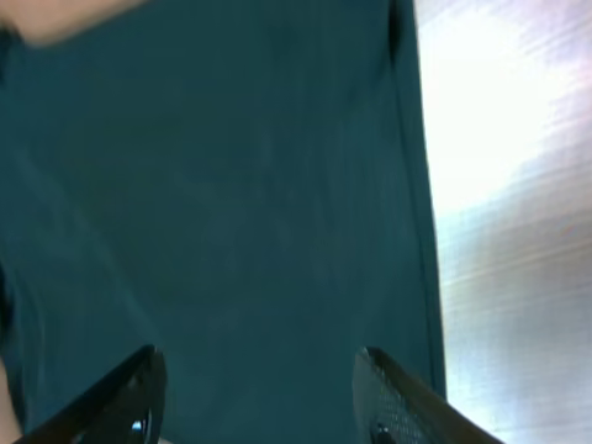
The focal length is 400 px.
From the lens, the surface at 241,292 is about 0.32m away.
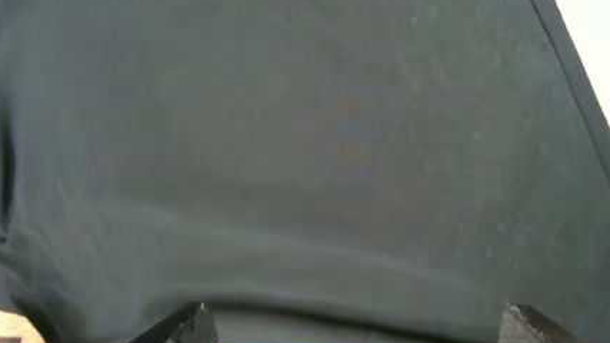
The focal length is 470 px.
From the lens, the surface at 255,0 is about 0.29m away.
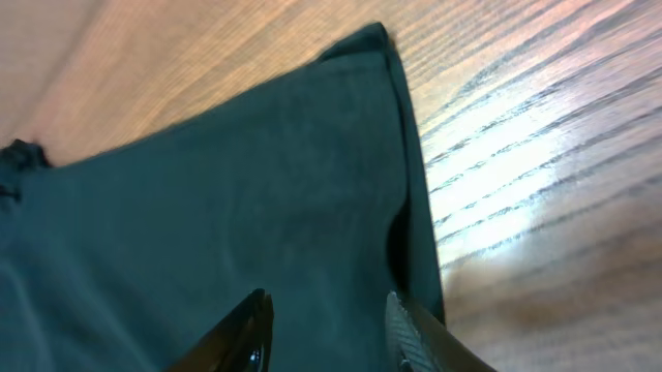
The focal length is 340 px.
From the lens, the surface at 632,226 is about 0.11m away.
